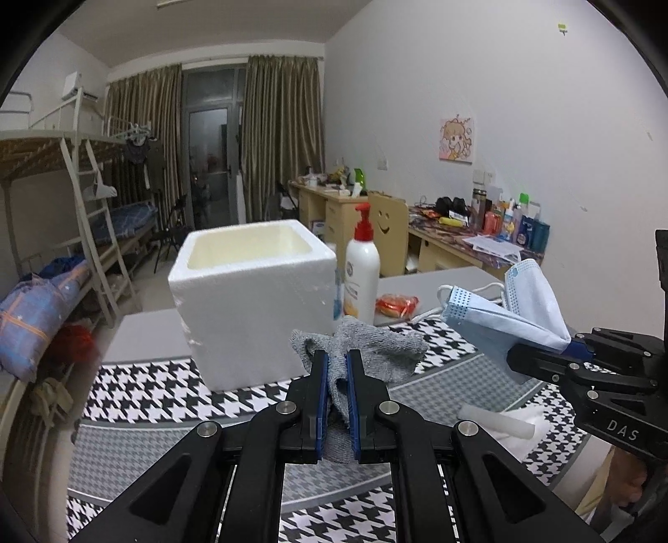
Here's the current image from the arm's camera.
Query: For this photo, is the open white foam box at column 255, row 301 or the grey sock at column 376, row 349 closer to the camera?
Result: The grey sock.
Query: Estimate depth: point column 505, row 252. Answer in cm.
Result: 85.1 centimeters.
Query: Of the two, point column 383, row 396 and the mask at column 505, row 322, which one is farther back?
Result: The mask at column 505, row 322.
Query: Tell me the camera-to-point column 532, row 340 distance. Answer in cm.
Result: 11.5 centimeters.
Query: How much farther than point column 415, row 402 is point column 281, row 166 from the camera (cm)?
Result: 302.3 centimeters.
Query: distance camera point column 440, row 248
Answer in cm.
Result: 95.7 centimeters.
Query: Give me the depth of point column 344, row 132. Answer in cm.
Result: 270.8 centimeters.
